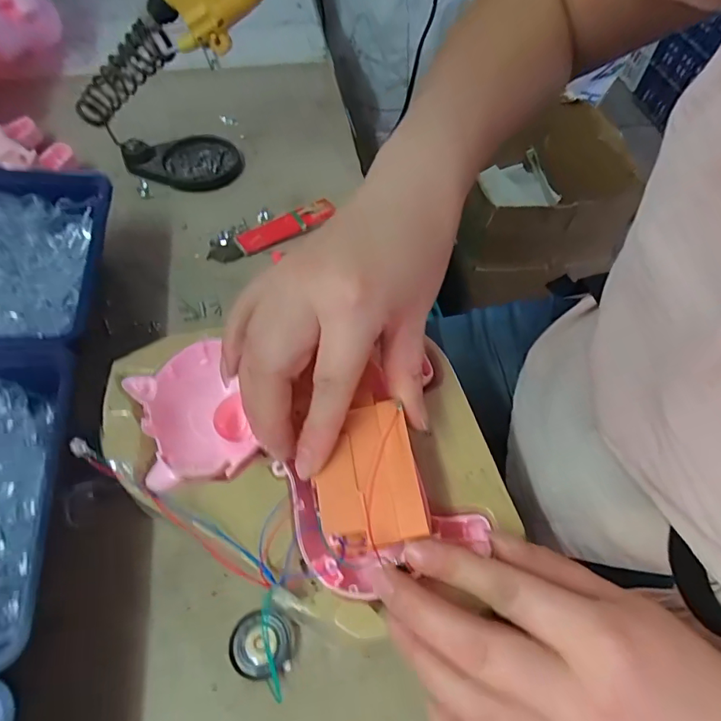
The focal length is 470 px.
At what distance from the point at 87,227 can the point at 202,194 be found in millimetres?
106

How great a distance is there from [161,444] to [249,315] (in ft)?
0.275

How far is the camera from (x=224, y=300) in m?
0.332

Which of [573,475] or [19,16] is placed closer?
[573,475]

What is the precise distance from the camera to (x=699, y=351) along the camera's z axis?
0.184 metres

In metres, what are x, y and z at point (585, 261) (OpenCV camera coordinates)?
(0.402, -0.177, 0.849)

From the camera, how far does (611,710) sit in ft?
0.506

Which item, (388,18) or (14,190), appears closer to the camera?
(14,190)

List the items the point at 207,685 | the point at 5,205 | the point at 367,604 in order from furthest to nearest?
the point at 5,205 > the point at 207,685 > the point at 367,604

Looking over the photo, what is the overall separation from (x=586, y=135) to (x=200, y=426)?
2.800ft

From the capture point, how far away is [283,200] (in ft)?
1.316

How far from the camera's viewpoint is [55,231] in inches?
12.07

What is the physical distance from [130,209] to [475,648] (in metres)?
0.384

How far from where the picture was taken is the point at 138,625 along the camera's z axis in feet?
0.745

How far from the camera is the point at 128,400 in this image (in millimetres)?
238

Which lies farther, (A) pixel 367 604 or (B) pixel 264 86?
(B) pixel 264 86

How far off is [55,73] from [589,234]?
2.481ft

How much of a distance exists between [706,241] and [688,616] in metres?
0.178

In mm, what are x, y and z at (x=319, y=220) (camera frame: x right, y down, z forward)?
(-32, -110, 374)

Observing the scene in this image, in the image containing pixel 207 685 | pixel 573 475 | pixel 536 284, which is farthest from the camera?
pixel 536 284

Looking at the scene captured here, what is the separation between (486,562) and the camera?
7.24 inches

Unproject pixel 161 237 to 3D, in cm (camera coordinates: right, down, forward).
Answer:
(-15.4, -9.6, 36.9)

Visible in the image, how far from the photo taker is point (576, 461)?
27.1 centimetres
